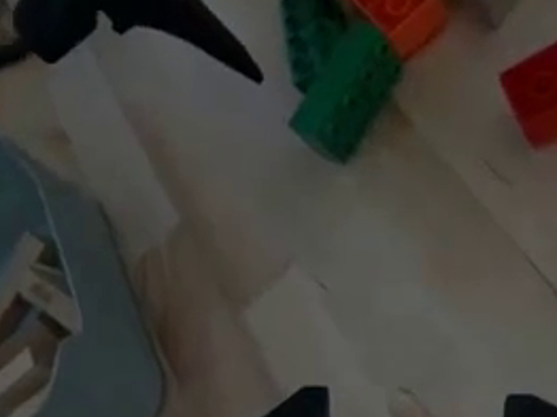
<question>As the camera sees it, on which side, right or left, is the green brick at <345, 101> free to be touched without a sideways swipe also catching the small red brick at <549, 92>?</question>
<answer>Left.</answer>
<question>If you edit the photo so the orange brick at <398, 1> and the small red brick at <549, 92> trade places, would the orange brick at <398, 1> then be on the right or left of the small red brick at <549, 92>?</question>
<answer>Right.</answer>
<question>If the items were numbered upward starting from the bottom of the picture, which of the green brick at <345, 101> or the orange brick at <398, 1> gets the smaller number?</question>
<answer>The green brick.</answer>
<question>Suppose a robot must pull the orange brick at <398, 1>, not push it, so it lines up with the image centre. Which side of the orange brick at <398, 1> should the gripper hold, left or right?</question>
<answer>Left.</answer>
